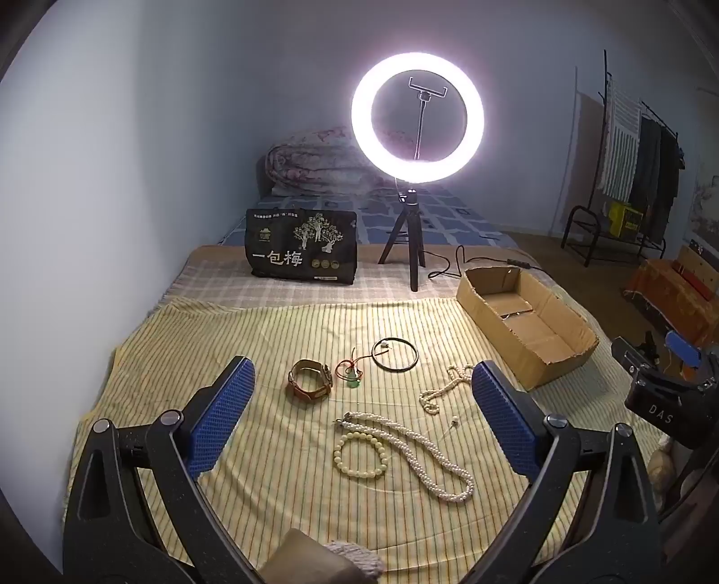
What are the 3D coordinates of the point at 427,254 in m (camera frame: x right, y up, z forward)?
(0.176, 0.075, 0.708)

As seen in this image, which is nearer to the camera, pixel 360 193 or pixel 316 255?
pixel 316 255

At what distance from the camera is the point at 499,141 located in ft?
5.178

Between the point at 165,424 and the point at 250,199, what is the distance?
1.168 metres

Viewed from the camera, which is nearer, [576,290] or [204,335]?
[204,335]

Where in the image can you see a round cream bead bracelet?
(360, 455)

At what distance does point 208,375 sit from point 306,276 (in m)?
0.288

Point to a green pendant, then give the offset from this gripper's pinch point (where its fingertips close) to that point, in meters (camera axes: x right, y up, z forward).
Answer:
(353, 375), offset (-0.009, -0.093, 0.237)

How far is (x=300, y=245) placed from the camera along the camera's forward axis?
54.6cm

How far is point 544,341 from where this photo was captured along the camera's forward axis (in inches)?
16.18

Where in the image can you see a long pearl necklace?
[418,449]

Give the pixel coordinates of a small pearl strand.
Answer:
(432, 394)

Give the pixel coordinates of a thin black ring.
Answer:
(395, 354)

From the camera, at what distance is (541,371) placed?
0.999ft

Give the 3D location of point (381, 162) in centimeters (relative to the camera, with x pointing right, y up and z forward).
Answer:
(3.9, 22.4, 48.0)

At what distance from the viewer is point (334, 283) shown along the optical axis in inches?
22.42

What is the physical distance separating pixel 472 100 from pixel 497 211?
5.508 feet

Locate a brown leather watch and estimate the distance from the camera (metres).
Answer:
(310, 383), 0.354 metres

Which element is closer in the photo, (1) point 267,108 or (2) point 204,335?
(2) point 204,335

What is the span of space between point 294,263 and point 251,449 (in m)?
0.376

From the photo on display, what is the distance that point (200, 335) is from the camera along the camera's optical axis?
403 mm

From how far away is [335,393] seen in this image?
0.344m

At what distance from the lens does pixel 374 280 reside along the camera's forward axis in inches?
23.26
